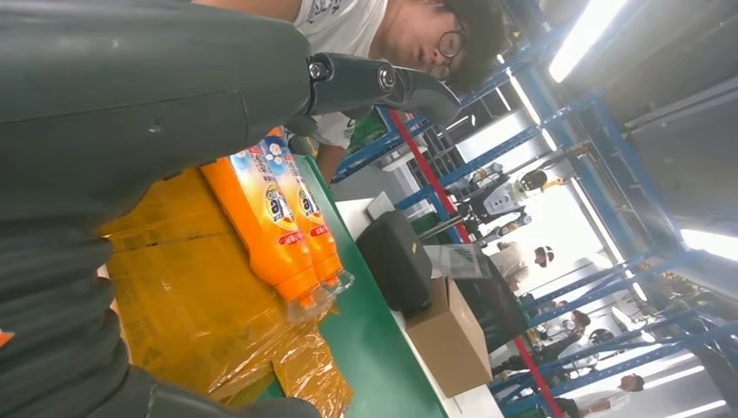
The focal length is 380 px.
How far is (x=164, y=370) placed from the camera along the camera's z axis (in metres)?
0.303

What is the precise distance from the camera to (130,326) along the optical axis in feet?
0.967

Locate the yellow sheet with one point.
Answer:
[191, 322]
